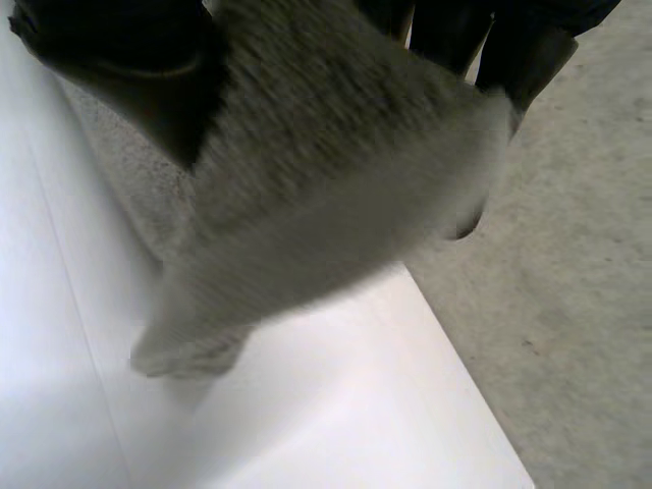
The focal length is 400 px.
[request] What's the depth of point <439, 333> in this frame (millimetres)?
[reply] Maybe 663 mm.
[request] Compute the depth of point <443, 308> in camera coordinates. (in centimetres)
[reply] Maybe 68.0 cm.
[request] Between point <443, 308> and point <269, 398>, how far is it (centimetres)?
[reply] Just about 38.0 cm.
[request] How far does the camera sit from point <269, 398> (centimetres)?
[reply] 40.7 cm, roughly.
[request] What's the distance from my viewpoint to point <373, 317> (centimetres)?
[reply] It's 57.8 cm away.
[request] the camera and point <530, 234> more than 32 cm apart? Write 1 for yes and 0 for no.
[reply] 1
